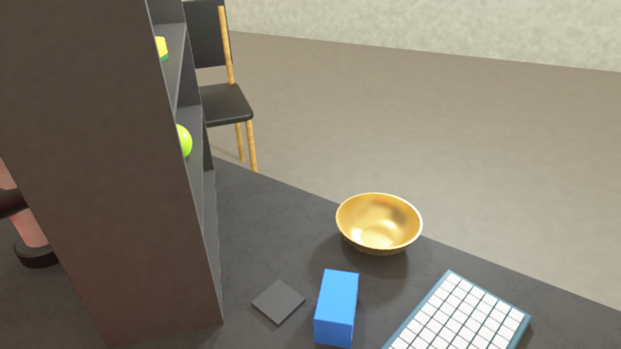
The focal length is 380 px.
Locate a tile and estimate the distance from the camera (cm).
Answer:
(278, 302), 57.9 cm

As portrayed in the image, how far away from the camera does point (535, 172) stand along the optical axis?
2.01 m

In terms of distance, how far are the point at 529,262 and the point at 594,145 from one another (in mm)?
1202

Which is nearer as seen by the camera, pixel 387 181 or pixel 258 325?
pixel 258 325

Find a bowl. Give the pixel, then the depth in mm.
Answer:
(378, 223), 724 mm

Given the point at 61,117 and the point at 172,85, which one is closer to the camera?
the point at 61,117

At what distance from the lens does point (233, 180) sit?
86.0cm

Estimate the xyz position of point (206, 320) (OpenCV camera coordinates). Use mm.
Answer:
(-149, 208, 542)

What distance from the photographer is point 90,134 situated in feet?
1.18

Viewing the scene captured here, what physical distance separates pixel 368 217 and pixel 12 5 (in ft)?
1.95

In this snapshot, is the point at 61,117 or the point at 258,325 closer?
the point at 61,117

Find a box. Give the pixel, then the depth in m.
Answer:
[336, 309], 0.511 m

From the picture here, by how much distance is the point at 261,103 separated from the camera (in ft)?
9.26

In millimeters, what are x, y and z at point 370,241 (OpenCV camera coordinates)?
(108, 121, 686)

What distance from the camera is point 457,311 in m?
0.55

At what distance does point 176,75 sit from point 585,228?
6.028 ft

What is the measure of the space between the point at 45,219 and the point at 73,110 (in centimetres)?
13.2

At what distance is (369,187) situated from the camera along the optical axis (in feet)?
6.33

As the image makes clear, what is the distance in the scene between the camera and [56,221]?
40.0 cm

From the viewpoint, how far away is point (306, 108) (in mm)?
2736
